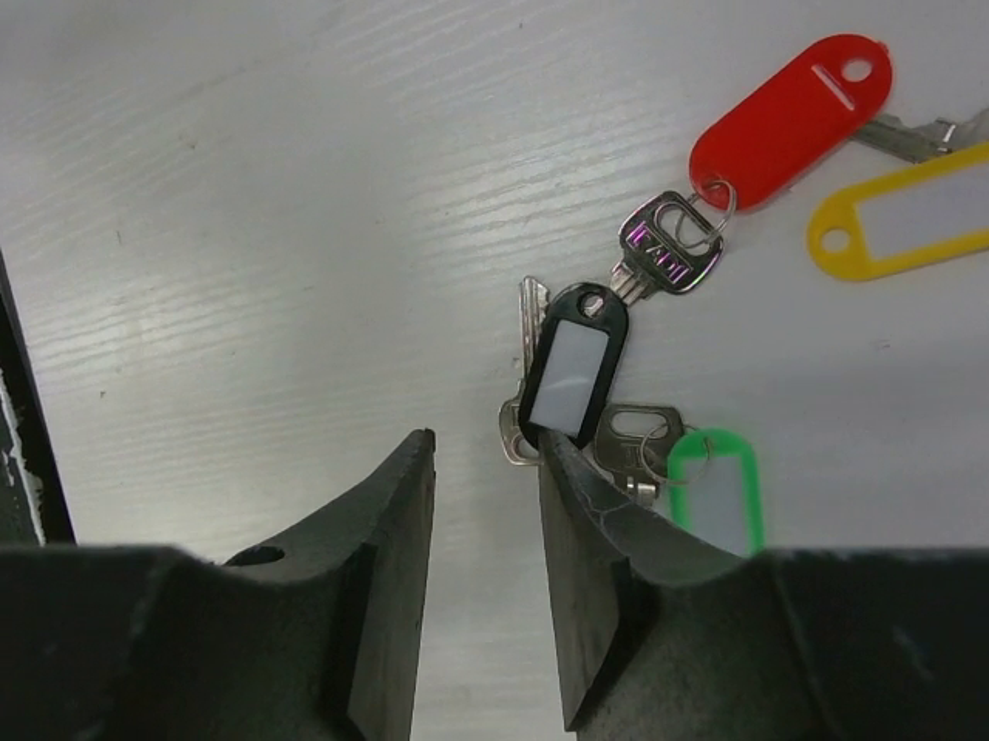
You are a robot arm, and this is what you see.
Tearing strips off a print of this image starting at its top, which of the silver key @ (533, 294) or the red tag @ (832, 88) is torn away first?

The red tag.

If only the right half of the picture were kept, would the yellow tag @ (915, 216) be cropped out?

No.

In image coordinates where x increases rightward, what sign, negative or positive, does the horizontal displacement from the green tag @ (716, 505) to the yellow tag @ (915, 216) have?

Positive.

For a narrow frame that holds only half the photo, right or left, which half should go in so the red tag @ (832, 88) is included?

Right.

If the robot exchanged the positions of the silver key @ (533, 294) and the red tag @ (832, 88), would the red tag @ (832, 88) appear on the left or right of the silver key @ (533, 294)?

Left.

